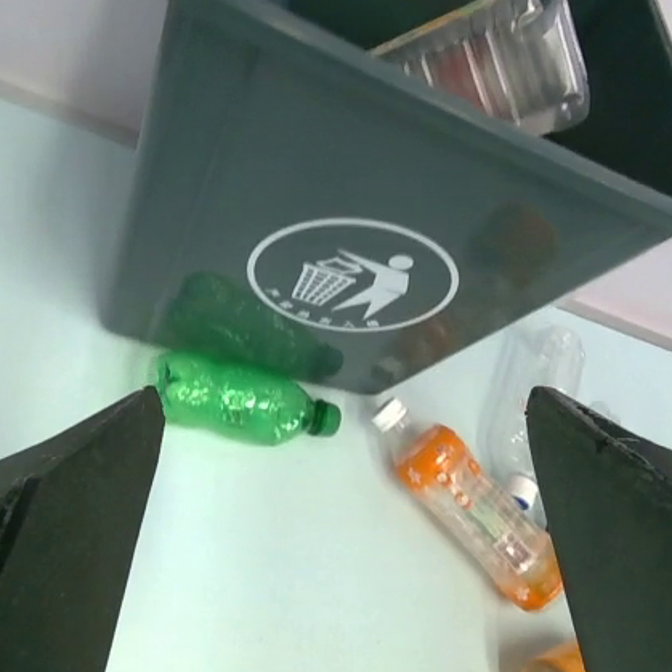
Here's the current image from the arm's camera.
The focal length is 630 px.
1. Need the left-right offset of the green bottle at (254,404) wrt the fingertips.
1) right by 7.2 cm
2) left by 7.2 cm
2)
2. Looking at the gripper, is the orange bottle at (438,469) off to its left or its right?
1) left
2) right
2)
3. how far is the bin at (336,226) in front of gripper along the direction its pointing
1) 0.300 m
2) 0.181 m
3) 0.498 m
2)
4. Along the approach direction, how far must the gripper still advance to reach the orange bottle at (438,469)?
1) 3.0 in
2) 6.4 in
2)
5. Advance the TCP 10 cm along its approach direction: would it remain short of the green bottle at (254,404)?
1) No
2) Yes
2)
